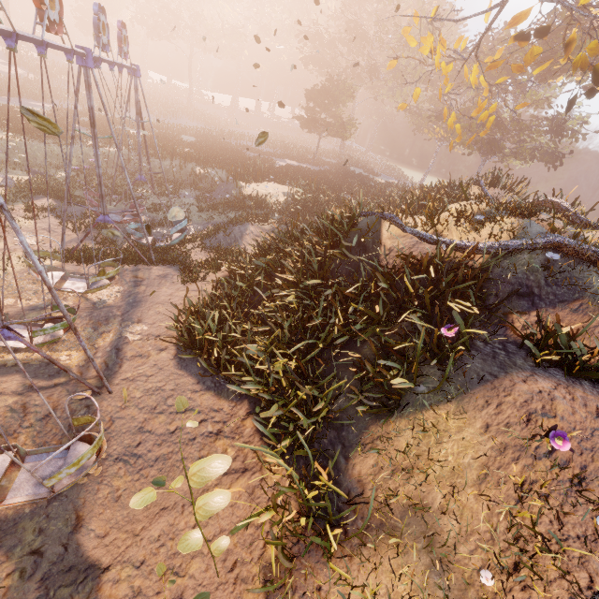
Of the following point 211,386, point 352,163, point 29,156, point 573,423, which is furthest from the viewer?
point 352,163

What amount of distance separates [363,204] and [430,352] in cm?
1713

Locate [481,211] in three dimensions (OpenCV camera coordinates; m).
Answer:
(5.96, -2.87, 9.81)

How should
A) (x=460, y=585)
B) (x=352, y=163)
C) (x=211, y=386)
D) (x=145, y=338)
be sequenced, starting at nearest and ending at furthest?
(x=460, y=585)
(x=211, y=386)
(x=145, y=338)
(x=352, y=163)

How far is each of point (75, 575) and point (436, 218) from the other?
431 inches

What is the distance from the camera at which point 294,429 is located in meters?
6.16

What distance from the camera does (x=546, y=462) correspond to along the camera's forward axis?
417 cm

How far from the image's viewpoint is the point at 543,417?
172 inches

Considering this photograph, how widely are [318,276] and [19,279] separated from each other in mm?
9163

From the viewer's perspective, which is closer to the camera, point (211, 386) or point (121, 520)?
point (121, 520)

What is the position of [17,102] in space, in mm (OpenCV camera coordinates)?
(-27279, -19046, 28953)

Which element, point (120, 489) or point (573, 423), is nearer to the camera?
point (573, 423)

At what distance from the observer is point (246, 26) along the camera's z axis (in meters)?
55.6

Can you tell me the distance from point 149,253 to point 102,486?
323 inches

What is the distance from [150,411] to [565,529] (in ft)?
23.6

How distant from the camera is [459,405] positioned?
5.11 meters

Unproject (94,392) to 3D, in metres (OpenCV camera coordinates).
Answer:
(-4.50, 2.04, 6.57)

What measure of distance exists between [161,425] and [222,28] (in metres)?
60.1

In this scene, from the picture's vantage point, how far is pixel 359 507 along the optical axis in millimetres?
5113

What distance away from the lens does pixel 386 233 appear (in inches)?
301

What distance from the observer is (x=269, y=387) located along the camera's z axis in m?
6.37

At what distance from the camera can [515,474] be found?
4227 millimetres
